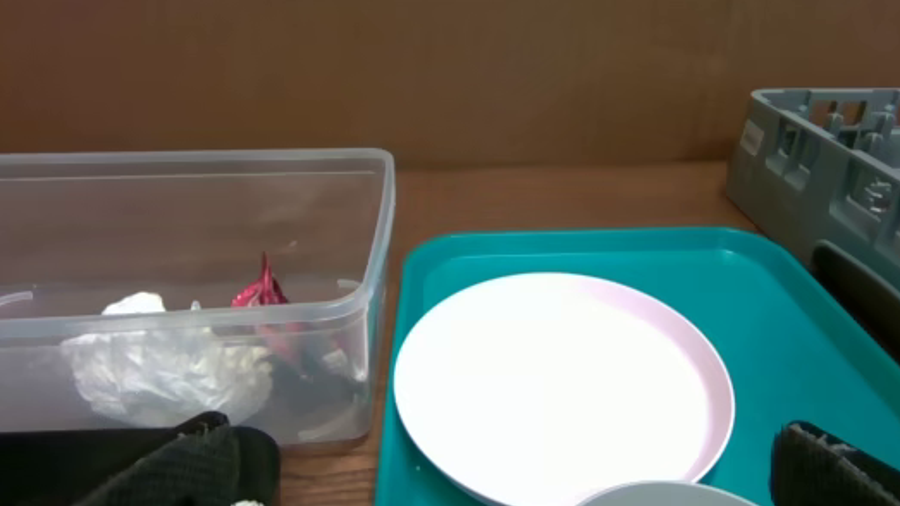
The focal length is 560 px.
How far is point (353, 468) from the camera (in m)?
0.280
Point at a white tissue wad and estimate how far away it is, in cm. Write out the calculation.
Position in the image: (155, 376)
Endpoints: (76, 382), (270, 372)
Size in pixels = √((270 - 76)² + (382 - 372)²) = 194 px
Actual size ≈ 8.2 cm
Depth = focal length × actual size / size in pixels = 560 × 8.2 / 194 = 23.7 cm
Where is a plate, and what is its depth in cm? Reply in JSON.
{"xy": [565, 398], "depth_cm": 31.7}
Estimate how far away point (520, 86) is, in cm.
57.0
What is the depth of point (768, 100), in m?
0.526
